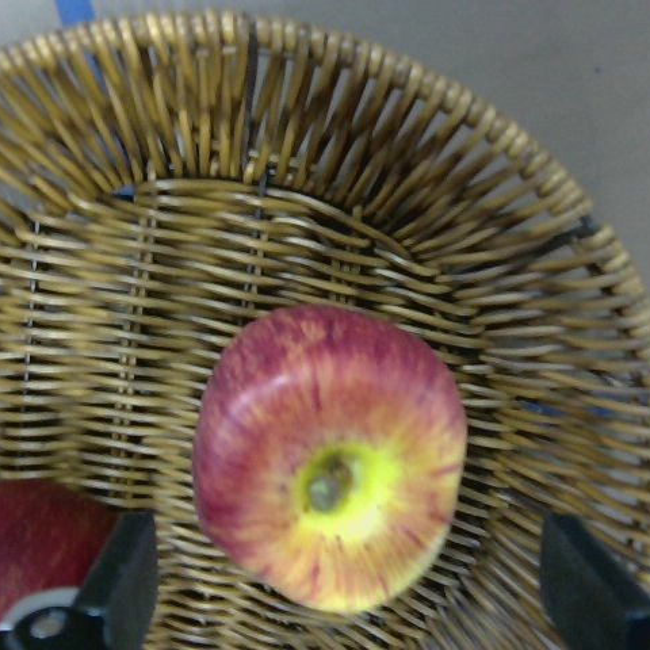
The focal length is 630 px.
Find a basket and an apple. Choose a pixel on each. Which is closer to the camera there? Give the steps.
Basket: at (111, 190), depth ≈ 18.0 cm
Apple: at (328, 454), depth ≈ 13.1 cm
Compare the depths: 13.1 < 18.0
Closer to the camera: apple
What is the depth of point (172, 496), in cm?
20.4
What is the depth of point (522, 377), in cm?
18.7
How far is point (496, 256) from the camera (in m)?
0.169
